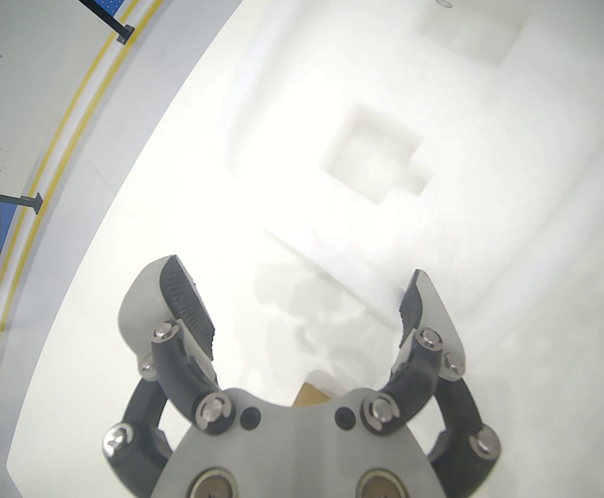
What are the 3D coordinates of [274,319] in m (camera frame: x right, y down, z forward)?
(-0.019, 0.049, 0.180)

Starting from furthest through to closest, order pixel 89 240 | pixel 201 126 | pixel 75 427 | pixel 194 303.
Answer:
pixel 89 240 > pixel 75 427 > pixel 201 126 > pixel 194 303

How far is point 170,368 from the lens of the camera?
0.068 meters

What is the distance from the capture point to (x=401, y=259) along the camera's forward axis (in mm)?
133

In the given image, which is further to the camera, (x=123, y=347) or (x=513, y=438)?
(x=123, y=347)

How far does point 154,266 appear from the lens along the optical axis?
0.295 feet

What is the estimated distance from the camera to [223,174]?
19.4 cm

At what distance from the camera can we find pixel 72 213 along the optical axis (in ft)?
4.815

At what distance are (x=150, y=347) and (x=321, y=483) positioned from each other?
0.224 ft

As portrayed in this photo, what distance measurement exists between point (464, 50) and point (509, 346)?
185mm

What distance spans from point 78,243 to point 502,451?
2.094 meters

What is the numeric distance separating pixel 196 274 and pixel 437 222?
19.0 cm

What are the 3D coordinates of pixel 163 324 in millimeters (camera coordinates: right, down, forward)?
(-49, 24, 80)

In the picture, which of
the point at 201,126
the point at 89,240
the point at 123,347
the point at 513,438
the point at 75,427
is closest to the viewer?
the point at 513,438

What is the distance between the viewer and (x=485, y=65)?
0.393ft

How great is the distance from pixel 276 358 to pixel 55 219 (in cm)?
224.2

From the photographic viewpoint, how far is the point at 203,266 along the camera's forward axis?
0.200 metres

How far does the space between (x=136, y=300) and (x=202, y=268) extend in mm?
124

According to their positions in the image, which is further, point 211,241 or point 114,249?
point 114,249

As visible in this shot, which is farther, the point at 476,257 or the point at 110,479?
the point at 110,479

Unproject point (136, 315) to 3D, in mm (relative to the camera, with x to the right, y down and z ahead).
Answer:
(-57, 20, 78)

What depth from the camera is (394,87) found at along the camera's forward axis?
139mm

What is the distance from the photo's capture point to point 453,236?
0.402ft
